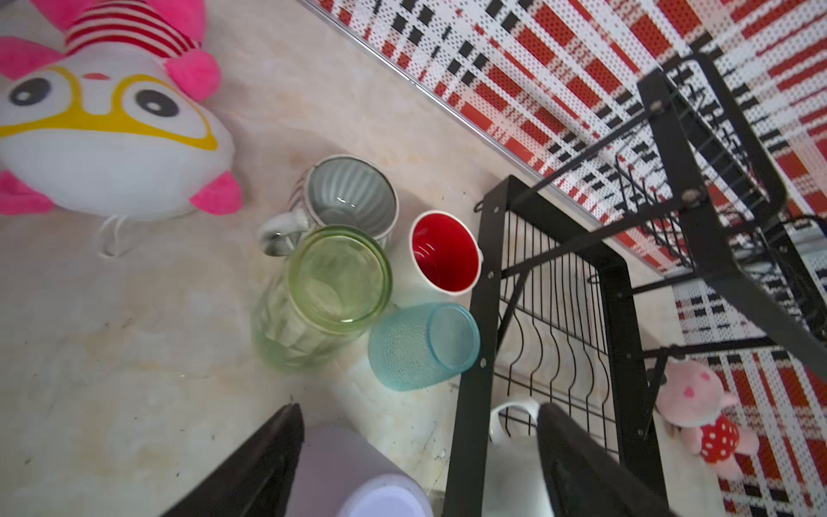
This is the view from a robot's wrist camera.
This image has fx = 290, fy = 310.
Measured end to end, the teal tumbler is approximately 4 inches.
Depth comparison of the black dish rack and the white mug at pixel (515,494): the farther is the white mug.
